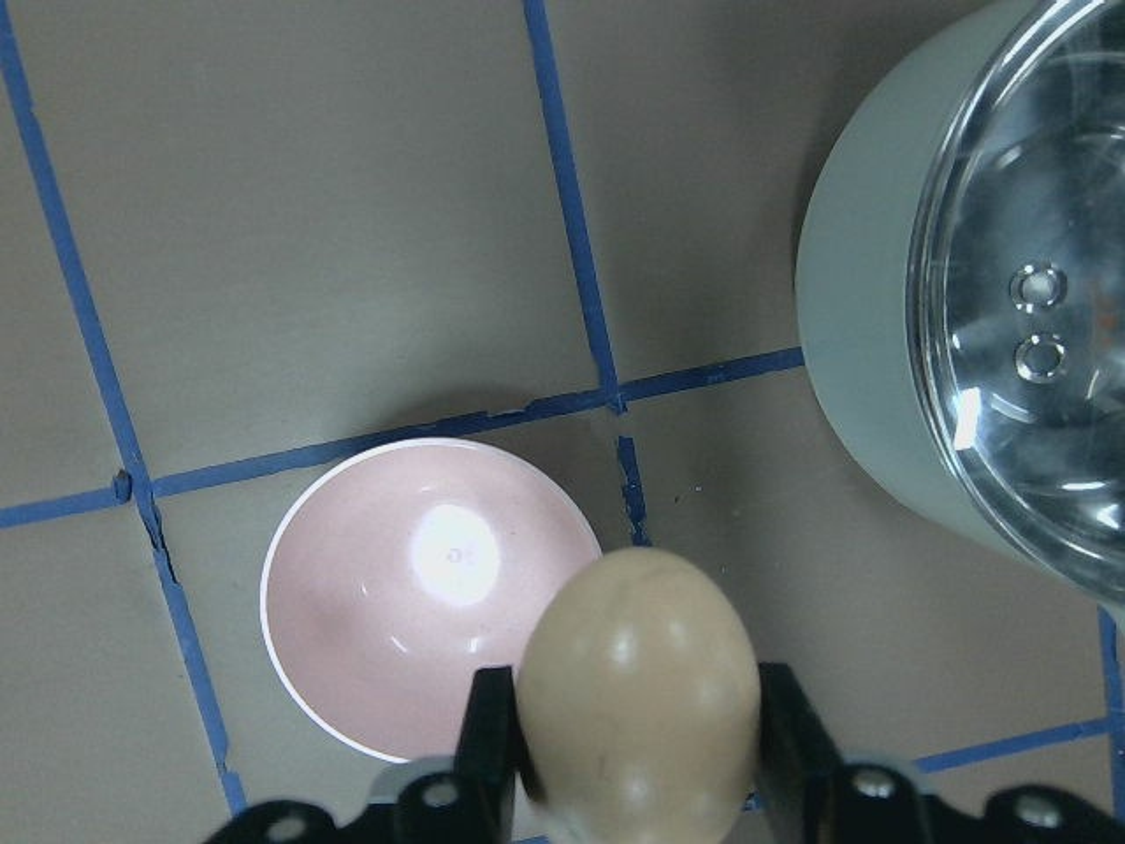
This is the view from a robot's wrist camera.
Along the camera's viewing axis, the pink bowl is 403 mm out.
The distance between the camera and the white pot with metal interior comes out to 340 mm.
